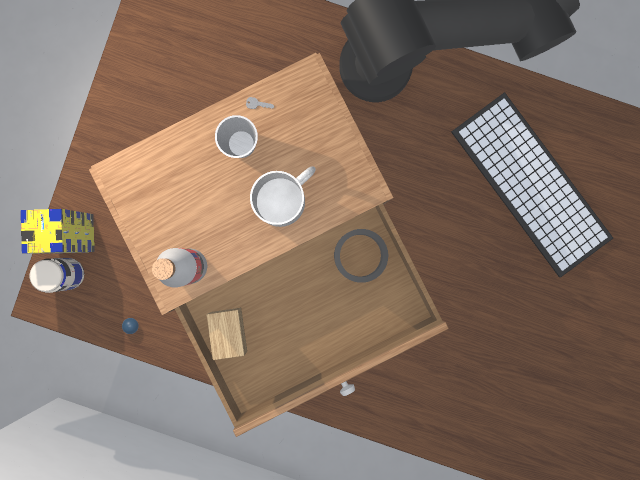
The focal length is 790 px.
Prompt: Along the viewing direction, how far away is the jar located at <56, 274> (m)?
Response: 1.42 metres

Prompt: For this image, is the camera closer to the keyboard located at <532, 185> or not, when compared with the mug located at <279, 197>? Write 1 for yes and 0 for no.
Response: 0

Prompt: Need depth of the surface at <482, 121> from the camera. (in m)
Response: 1.55 metres

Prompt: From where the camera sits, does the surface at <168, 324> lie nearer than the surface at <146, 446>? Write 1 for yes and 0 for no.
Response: 1

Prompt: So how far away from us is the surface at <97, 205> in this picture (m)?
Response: 1.56 metres

